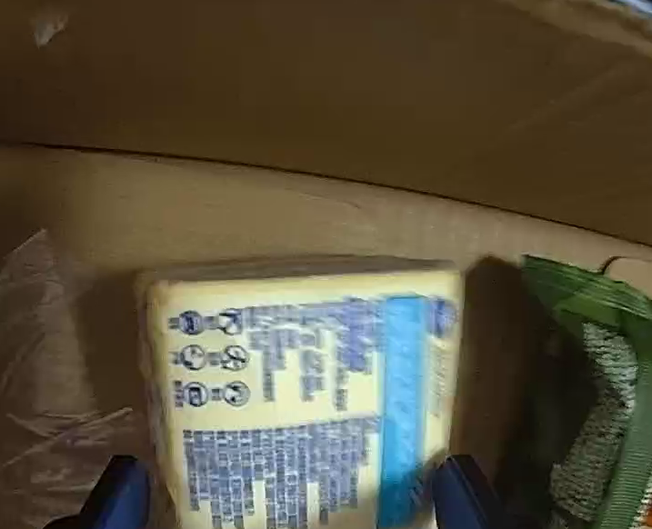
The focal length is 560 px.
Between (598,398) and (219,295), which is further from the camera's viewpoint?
(598,398)

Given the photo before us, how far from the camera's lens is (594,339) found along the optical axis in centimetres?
13.0

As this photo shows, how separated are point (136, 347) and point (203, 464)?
5.7 centimetres

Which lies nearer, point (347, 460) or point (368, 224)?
point (347, 460)

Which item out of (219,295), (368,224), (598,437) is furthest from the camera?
(368,224)

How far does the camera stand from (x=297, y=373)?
0.097 metres

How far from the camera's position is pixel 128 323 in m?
0.139

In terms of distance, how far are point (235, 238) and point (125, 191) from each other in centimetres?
3.2

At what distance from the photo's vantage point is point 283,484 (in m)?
0.098

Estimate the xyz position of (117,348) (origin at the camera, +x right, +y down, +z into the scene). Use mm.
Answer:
(-55, 22, 139)

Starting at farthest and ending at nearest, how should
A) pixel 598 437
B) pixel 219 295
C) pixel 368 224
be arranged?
pixel 368 224 > pixel 598 437 > pixel 219 295

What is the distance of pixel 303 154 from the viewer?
0.409 ft

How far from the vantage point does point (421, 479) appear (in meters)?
0.108

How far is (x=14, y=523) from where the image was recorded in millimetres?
134

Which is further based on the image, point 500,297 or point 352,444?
point 500,297

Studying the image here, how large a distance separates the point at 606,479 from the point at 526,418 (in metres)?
0.043

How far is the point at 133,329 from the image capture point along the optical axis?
0.139 meters

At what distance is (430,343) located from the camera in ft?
0.349

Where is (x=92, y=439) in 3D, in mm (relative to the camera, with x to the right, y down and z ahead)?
(-64, 48, 139)

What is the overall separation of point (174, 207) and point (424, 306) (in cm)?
7.1

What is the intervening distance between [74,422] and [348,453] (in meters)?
0.082

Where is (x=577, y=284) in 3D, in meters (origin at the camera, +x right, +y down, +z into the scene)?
(0.069, 0.004, 0.142)

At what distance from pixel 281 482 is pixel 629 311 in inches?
4.00
